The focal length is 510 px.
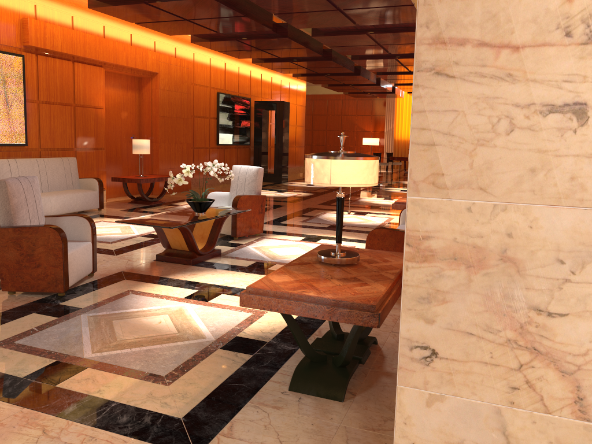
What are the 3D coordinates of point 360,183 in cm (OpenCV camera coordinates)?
(37, -10, 295)

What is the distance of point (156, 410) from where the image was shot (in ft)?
8.38

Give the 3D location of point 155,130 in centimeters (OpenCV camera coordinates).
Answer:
(-316, -159, 1154)

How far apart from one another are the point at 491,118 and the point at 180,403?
208 centimetres

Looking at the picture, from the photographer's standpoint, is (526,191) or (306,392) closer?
(526,191)

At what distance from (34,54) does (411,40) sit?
6.68m

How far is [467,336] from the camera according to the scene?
152cm

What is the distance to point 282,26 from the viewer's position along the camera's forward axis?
9.84 m

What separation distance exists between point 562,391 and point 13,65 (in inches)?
347

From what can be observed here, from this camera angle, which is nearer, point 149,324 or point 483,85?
point 483,85

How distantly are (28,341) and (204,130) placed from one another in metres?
10.6

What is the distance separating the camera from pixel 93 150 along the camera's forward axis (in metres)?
9.91

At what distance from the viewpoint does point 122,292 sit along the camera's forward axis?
4437 mm

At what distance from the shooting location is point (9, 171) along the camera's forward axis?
7804mm

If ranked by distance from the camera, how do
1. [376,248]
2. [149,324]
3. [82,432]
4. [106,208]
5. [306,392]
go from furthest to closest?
[106,208] > [376,248] > [149,324] > [306,392] > [82,432]

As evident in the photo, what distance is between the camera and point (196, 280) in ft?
16.0

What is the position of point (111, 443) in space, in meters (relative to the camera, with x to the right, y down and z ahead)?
(-0.82, 1.07, 2.27)

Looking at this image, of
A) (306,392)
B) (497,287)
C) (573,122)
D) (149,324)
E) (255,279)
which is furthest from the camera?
(255,279)

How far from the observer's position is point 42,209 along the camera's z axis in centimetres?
473

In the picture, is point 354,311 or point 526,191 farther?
point 354,311

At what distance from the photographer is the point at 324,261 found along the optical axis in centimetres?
312

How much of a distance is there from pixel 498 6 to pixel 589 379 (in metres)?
1.05

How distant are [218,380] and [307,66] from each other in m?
11.7
